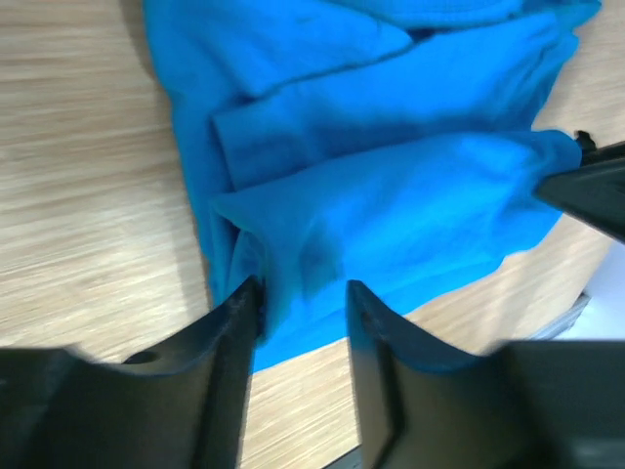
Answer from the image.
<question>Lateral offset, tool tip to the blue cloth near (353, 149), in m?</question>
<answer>right 0.022</answer>
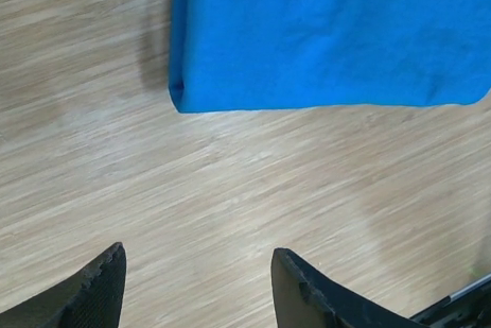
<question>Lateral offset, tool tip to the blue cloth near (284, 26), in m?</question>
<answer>right 0.036</answer>
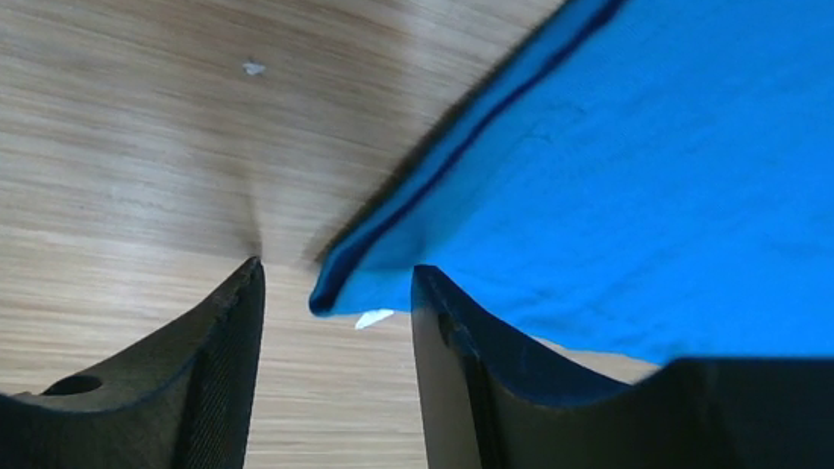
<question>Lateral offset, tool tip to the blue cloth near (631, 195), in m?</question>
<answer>right 0.075</answer>
